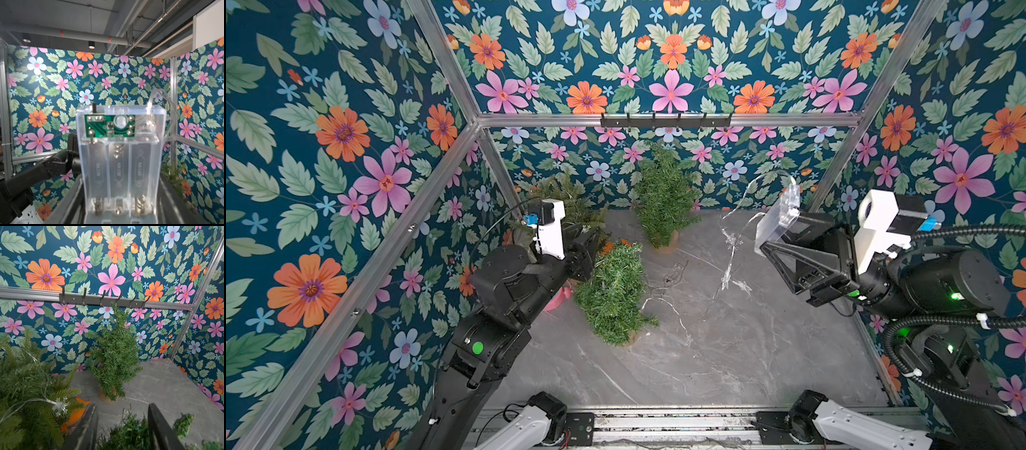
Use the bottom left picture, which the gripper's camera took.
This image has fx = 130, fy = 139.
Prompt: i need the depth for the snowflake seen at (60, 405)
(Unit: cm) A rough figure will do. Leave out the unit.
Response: 23

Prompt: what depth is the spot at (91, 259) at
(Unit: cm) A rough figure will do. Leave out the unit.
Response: 49

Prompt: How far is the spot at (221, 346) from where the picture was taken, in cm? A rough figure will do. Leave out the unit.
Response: 66

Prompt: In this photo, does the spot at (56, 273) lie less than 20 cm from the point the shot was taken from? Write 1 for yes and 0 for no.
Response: 0

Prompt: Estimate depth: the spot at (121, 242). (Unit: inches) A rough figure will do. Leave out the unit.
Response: 19

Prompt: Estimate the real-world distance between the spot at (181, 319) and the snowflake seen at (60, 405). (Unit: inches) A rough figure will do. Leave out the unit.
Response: 34

